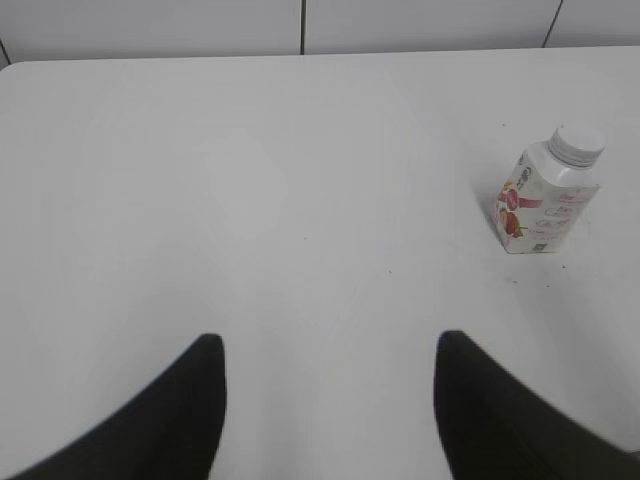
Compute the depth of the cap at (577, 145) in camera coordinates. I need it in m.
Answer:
About 0.370 metres
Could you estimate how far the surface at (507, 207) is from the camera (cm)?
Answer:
About 42.3 centimetres
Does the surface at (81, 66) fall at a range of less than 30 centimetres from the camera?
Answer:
Nope
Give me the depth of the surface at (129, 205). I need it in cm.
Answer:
About 47.1 centimetres
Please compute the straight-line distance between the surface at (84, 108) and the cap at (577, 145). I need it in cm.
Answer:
About 52.5 centimetres
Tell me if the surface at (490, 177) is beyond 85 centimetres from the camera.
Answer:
Nope
